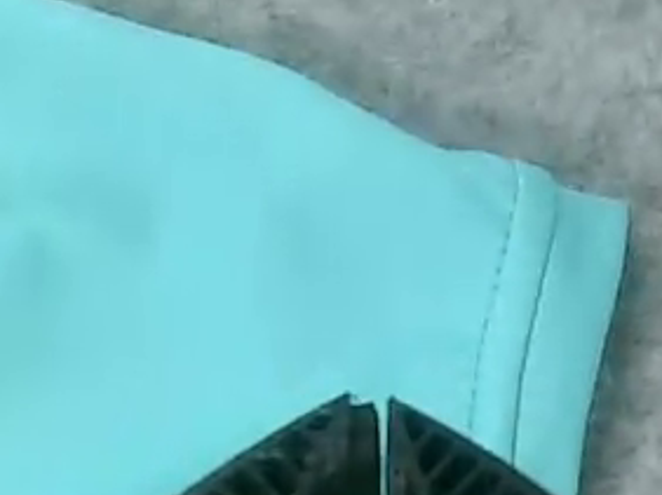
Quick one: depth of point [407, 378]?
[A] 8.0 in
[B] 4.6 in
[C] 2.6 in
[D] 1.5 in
[A]
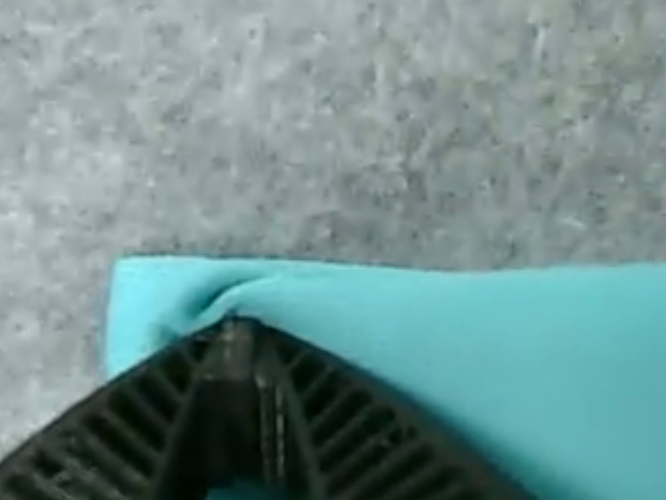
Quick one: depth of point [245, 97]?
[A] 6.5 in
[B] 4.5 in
[B]
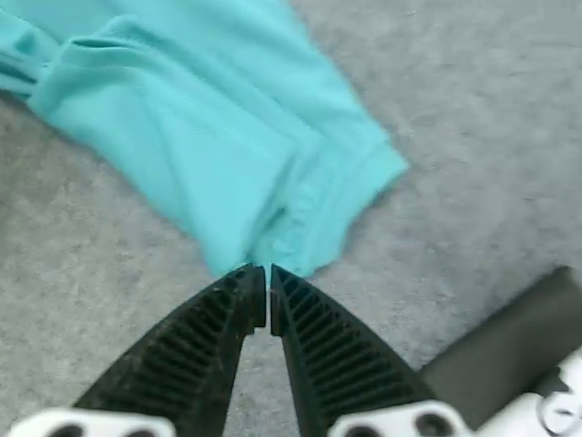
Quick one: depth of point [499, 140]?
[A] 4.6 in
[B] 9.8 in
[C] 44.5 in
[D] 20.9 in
[B]
